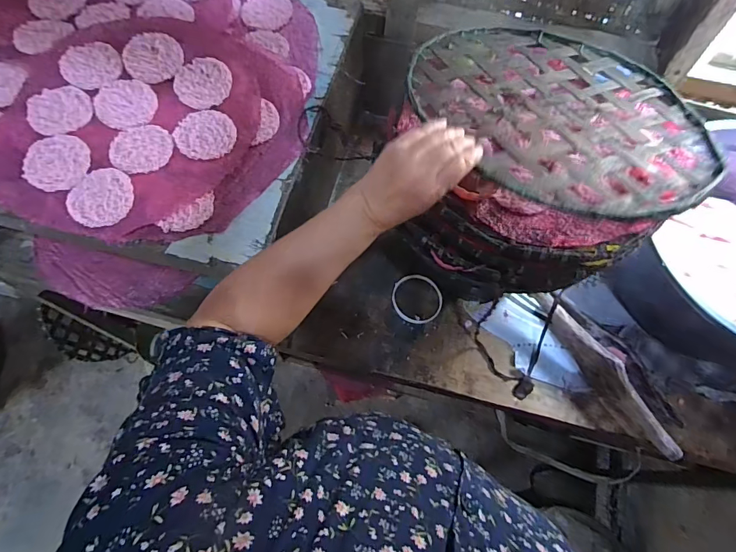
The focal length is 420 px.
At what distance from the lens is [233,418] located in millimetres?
295

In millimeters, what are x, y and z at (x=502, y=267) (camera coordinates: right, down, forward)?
(156, -10, 484)

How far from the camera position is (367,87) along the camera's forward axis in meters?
0.817

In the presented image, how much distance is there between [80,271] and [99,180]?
30.0 centimetres

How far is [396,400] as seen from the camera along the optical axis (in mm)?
1433

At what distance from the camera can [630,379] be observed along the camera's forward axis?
63.8 cm

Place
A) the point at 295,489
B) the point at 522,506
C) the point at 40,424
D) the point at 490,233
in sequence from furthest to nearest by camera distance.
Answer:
1. the point at 40,424
2. the point at 490,233
3. the point at 522,506
4. the point at 295,489

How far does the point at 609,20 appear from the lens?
2.661 feet

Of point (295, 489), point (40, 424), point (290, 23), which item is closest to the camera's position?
point (295, 489)

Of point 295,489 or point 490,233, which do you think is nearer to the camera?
point 295,489

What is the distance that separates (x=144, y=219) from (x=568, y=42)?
608 millimetres

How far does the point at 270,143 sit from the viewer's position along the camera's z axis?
22.59 inches

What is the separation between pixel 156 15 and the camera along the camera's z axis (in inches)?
25.23

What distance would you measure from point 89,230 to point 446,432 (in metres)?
1.235

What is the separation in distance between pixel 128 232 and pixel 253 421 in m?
0.328

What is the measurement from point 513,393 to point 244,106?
1.987 feet

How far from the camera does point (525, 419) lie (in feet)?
3.156

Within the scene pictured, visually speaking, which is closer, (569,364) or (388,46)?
(569,364)

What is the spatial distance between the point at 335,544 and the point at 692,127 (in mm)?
572

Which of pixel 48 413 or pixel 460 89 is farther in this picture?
pixel 48 413

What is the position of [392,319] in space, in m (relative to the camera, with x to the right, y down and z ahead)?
(0.043, 0.076, 0.729)

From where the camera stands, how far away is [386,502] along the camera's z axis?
0.291m

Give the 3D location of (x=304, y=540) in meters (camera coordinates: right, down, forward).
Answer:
(-0.036, 0.150, 0.236)
